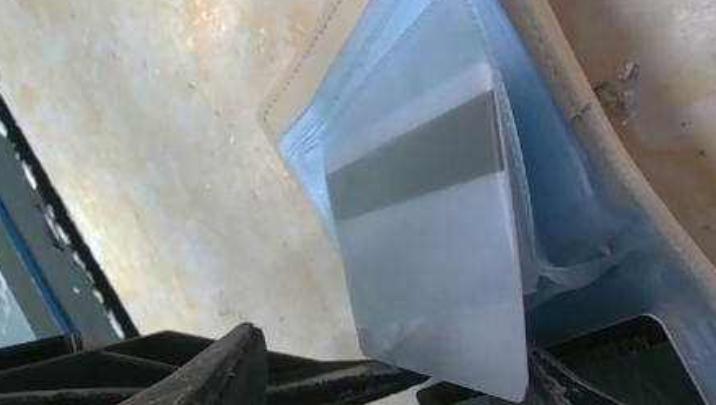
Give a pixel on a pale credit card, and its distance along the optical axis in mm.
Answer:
(436,238), 131 mm

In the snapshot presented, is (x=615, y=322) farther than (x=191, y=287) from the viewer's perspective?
No

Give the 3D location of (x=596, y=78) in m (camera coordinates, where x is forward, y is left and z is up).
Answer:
(0.131, -0.045, 0.023)

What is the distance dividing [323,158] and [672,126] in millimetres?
91

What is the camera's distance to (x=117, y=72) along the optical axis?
0.271 metres

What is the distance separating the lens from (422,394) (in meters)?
0.182

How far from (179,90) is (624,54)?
6.27 inches

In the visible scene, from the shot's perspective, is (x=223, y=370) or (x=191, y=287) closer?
(x=223, y=370)

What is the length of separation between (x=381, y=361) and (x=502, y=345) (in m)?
0.057

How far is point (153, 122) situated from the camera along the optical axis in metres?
0.263

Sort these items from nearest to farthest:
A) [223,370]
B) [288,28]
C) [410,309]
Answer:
[223,370]
[410,309]
[288,28]

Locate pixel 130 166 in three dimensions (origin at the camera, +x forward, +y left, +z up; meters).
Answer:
(0.288, 0.091, 0.014)

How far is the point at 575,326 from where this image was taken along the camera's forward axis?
0.132 meters

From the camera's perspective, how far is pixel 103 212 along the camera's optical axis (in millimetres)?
326

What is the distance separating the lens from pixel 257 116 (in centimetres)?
21.4

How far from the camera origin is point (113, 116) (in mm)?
286

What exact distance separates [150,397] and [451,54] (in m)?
0.078

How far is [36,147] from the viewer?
1.184 feet
